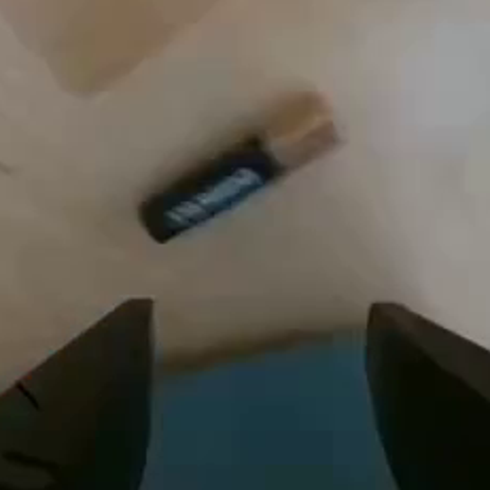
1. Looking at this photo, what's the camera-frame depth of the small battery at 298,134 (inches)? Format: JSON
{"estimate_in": 5.4}
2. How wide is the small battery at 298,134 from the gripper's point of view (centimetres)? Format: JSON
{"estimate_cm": 1.0}
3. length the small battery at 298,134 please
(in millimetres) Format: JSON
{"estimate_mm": 45}
